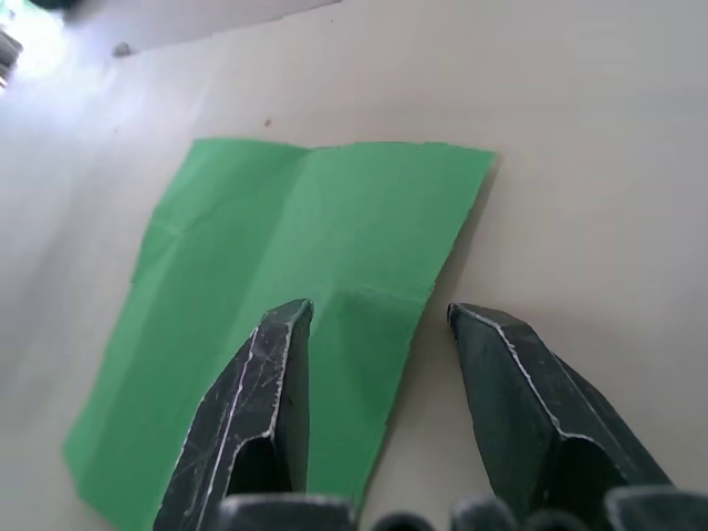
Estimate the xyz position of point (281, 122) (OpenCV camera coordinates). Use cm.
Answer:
(-3.4, -6.5, 20.1)

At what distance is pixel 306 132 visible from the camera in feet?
0.623

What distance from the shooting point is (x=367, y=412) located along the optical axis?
4.24 inches

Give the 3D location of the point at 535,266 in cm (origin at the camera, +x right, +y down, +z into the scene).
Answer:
(4.6, 0.1, 10.9)

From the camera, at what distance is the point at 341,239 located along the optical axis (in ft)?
0.417

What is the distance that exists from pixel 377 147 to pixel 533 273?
6.2 centimetres

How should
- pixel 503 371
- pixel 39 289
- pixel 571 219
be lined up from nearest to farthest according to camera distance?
1. pixel 503 371
2. pixel 571 219
3. pixel 39 289

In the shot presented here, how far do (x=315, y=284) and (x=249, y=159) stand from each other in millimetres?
72

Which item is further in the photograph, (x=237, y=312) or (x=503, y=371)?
(x=237, y=312)

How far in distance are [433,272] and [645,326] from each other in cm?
4.7

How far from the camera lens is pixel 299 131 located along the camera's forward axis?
19.3 cm

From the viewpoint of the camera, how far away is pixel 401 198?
0.399ft

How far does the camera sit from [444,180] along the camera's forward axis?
0.391 feet

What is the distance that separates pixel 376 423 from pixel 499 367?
44mm

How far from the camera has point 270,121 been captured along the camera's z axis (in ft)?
0.676

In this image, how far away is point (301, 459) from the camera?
0.240ft

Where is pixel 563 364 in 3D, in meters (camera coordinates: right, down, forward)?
(0.034, 0.017, 0.071)

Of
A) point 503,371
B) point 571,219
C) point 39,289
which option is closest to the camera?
point 503,371

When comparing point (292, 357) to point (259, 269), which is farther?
point (259, 269)

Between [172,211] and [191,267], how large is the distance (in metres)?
0.041

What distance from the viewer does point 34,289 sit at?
27.8 centimetres

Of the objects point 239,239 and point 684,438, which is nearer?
point 684,438

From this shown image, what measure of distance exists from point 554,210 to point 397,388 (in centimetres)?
6.1
